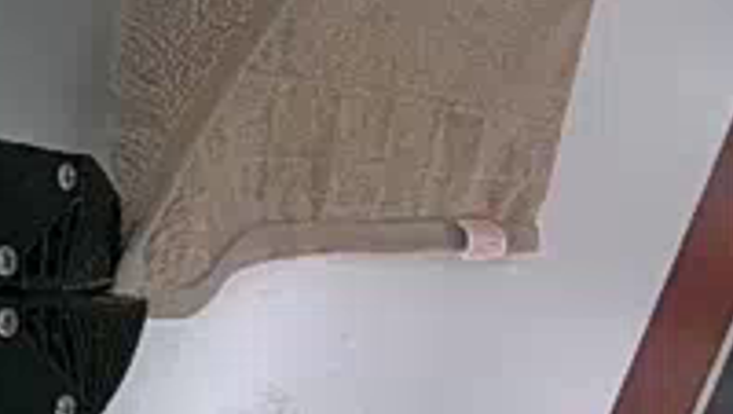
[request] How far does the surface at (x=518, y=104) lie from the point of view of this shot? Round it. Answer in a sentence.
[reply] Its depth is about 39cm.
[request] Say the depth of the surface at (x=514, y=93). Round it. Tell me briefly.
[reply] Roughly 38cm from the viewpoint.
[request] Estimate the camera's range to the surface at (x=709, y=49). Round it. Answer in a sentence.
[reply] I'd say 52cm.
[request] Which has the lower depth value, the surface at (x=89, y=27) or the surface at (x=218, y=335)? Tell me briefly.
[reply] Should be the surface at (x=89, y=27).
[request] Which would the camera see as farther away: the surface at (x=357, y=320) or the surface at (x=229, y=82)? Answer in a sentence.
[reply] My answer is the surface at (x=357, y=320).
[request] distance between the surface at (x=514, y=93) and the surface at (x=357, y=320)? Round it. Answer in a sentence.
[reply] My estimate is 13cm.
